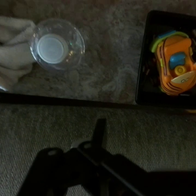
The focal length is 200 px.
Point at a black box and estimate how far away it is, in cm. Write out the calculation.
Pixel: (179, 104)
Edge pixels: (175, 108), (191, 16)
Apparent size = sqrt((191 - 175)^2 + (108 - 16)^2) = 93 px
Physical size: about 17.5 cm
Depth = focal length * physical size / apparent size = 200 * 17.5 / 93 = 37.6 cm
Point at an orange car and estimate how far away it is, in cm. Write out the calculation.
Pixel: (178, 61)
Edge pixels: (168, 32), (184, 91)
Apparent size = sqrt((184 - 168)^2 + (91 - 32)^2) = 61 px
Physical size: about 11.4 cm
Depth = focal length * physical size / apparent size = 200 * 11.4 / 61 = 37.4 cm
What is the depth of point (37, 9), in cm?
35.1
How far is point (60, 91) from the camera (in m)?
0.403
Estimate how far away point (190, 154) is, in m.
0.333
